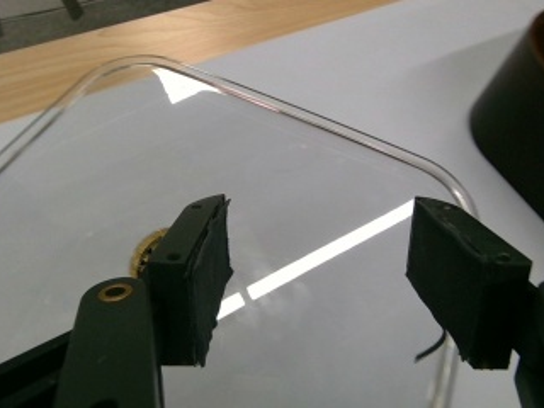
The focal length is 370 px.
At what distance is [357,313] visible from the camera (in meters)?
0.174

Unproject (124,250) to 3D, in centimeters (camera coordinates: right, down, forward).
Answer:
(-7.2, 2.3, 18.5)

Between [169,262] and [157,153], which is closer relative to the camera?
[169,262]

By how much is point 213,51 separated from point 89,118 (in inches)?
3.84

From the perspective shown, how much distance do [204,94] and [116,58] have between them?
0.074 metres

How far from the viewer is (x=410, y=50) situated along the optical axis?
0.878 ft

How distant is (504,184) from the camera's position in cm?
21.3

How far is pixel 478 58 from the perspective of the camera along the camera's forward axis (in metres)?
0.267

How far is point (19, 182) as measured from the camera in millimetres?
201

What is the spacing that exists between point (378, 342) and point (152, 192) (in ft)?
0.450

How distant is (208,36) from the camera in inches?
10.78

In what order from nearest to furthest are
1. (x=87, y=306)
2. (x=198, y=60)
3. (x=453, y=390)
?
(x=87, y=306) < (x=453, y=390) < (x=198, y=60)

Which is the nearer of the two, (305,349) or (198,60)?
(305,349)

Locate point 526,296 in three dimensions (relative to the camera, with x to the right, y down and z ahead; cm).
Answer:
(4.7, 1.7, 6.6)

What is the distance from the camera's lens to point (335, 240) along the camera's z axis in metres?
0.192

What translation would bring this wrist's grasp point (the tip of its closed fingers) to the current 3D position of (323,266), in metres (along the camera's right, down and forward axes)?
(0.012, 0.024, 0.072)

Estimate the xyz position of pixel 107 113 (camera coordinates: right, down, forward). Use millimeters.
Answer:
(-98, -55, 226)

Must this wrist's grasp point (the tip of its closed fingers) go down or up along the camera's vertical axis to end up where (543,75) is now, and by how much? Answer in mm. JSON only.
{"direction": "up", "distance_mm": 71}

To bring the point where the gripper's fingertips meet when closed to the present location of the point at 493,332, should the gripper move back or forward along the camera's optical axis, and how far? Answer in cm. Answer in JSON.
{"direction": "back", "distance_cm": 4.4}

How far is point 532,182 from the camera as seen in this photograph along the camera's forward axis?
0.652 feet

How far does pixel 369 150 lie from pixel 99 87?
173mm

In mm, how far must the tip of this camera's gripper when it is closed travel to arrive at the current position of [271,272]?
76

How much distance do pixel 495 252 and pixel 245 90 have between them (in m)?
0.199

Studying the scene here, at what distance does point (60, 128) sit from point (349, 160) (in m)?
0.170

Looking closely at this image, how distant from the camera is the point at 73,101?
23.0cm

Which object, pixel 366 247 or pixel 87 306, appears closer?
pixel 87 306

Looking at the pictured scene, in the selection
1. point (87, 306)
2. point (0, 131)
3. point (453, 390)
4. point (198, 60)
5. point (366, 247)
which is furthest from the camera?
point (198, 60)
